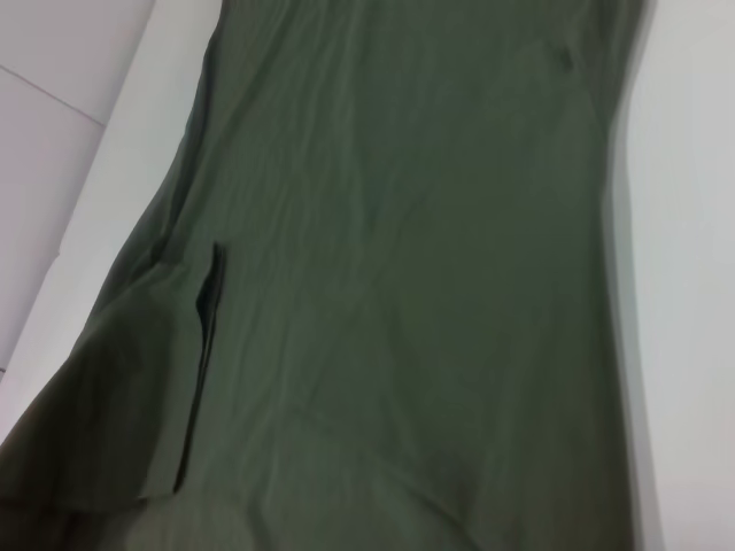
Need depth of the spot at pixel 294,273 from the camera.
0.419 m
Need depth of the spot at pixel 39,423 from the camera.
0.469 m
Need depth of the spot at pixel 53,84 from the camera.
1.018 m
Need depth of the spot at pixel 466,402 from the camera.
0.275 m
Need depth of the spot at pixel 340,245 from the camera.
0.391 m
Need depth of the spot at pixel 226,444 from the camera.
0.394 m
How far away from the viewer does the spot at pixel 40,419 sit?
0.471 m
